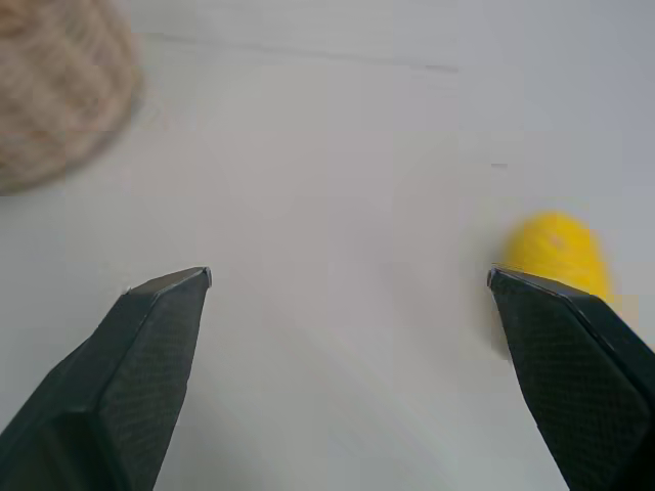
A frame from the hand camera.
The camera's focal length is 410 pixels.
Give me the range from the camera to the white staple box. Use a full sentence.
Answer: This photo doesn't show any white staple box.
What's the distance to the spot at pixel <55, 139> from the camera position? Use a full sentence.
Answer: The distance between the camera and the spot at pixel <55, 139> comes out to 28.3 centimetres.
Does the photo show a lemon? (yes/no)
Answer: yes
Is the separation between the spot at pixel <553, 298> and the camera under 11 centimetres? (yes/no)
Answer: yes
